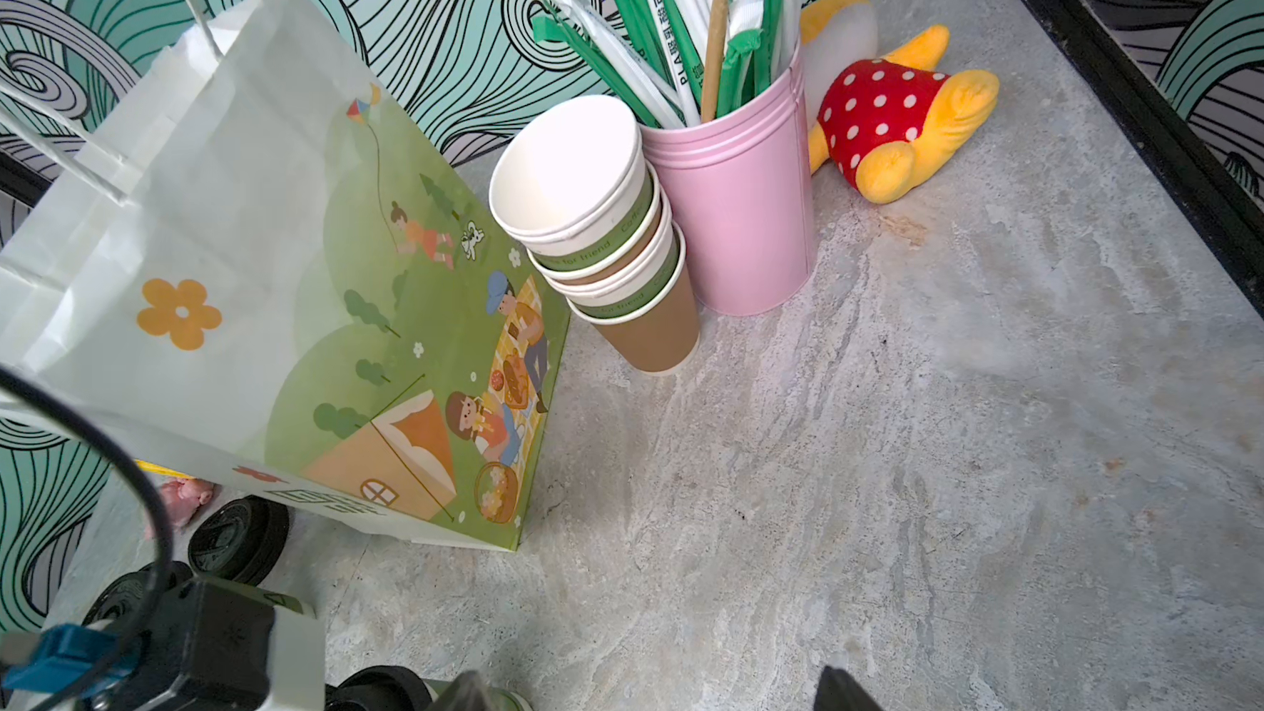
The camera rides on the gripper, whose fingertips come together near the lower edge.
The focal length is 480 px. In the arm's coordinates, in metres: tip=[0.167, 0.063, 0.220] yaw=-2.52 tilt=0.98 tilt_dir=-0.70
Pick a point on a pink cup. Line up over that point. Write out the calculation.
Pink cup: pixel (730, 165)
Spot straight below the gripper: (773, 685)
Gap right in the image ≈ 0.021 m (as if seen from straight overhead; perspective puts the point's pixel left of the landing spot)
Gap up in the image ≈ 0.244 m
Image right, in the arm's axes = (cos(yaw), sin(yaw)) = (cos(-2.52), sin(-2.52)) = (-0.813, -0.582)
Image up, in the arm's axes = (-sin(yaw), cos(yaw)) = (0.582, -0.813)
Move = gap right × image right + gap up × image up = 0.021 × (-0.813, -0.582) + 0.244 × (0.582, -0.813) = (0.125, -0.211) m
Target = tip + move = (0.167, 0.063) + (0.125, -0.211) = (0.292, -0.148) m
Length of the move = √(0.125² + (-0.211)²) = 0.245 m
Lined up before the move (within 0.02 m)? 0.245 ≥ 0.02, so no
